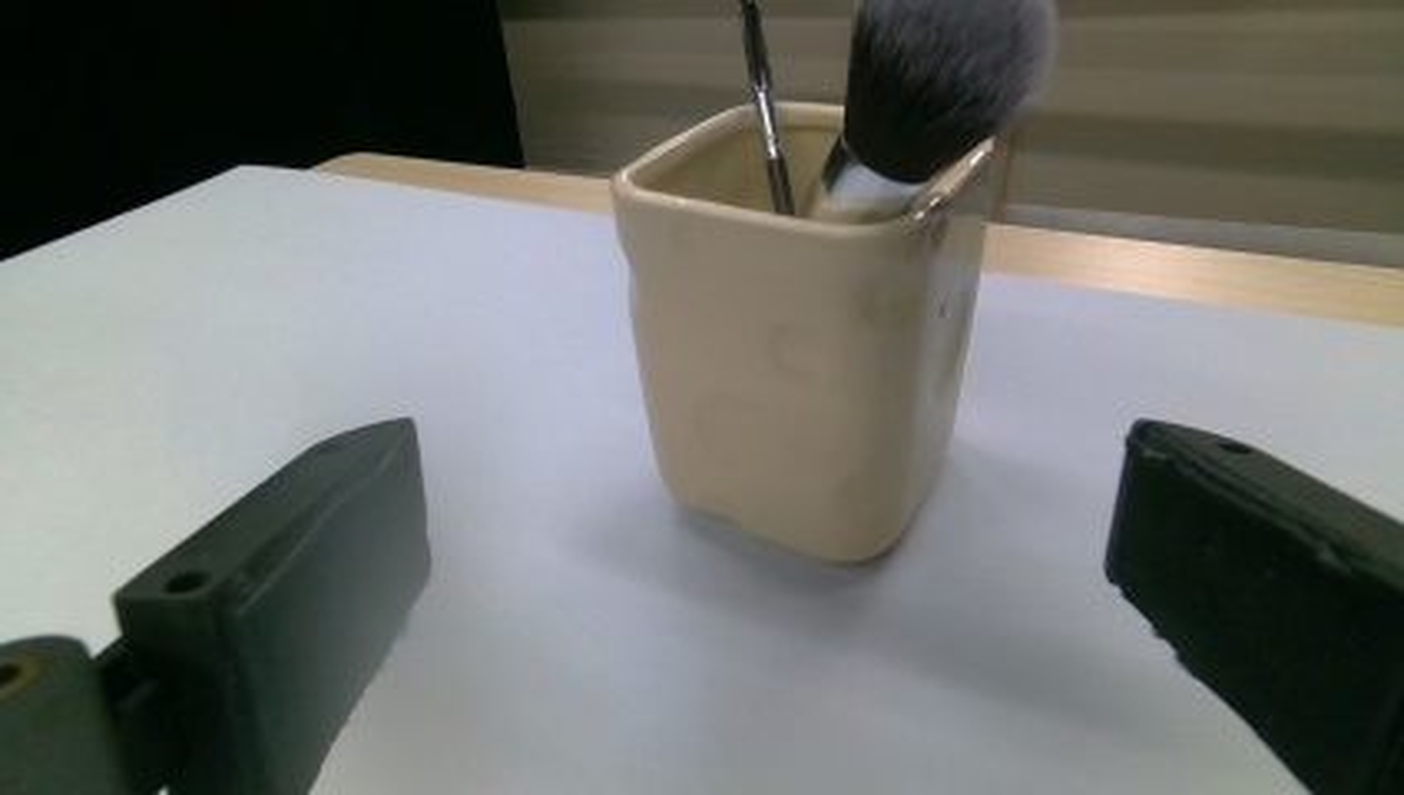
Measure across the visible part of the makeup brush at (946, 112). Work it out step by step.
Real span ≈ 2.9 cm
Endpoints: (845, 90), (1007, 125)
Span in pixels = √((1007 − 845)² + (125 − 90)²) = 166 px
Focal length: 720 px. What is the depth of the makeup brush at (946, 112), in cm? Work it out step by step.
Distance from the camera = focal length × real span / span in pixels = 720 × 2.9 / 166 = 12.6 cm
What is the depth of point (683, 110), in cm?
155.1
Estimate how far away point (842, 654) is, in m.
0.190
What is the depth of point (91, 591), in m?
0.231
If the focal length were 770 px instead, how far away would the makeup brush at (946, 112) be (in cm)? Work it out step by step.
Distance from the camera = focal length × real span / span in pixels = 770 × 2.9 / 166 = 13.5 cm
